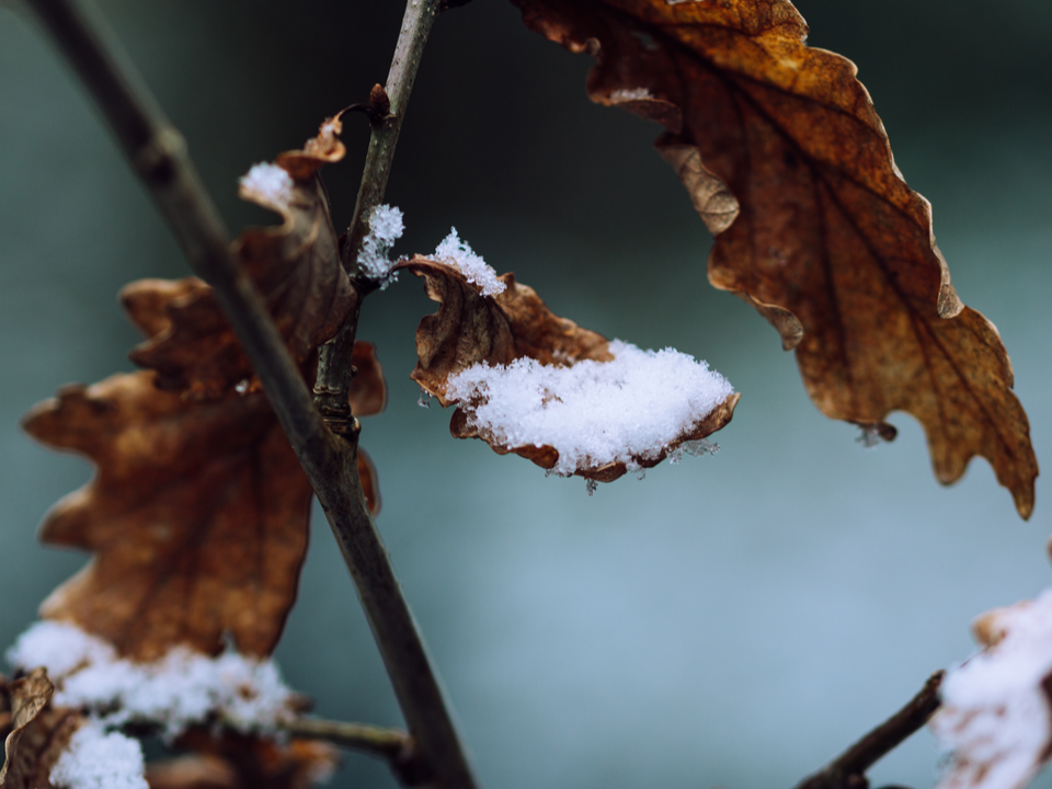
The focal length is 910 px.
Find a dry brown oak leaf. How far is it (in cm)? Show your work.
Location: (511, 341)
Edges: (399, 269), (695, 439)
Apparent span = √((695 - 399)² + (439 - 269)²) = 341 px
True span ≈ 4.6 cm
Distance from the camera = focal length · true span / apparent span = 910 · 4.6 / 341 = 12.3 cm
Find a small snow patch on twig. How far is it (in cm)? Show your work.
Location: (381, 244)
Edges: (380, 289), (388, 205)
Apparent span = √((388 - 380)² + (289 - 205)²) = 84 px
True span ≈ 1.1 cm
Distance from the camera = focal length · true span / apparent span = 910 · 1.1 / 84 = 11.9 cm
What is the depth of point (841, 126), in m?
0.130
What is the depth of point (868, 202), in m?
0.134
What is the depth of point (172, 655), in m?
0.157
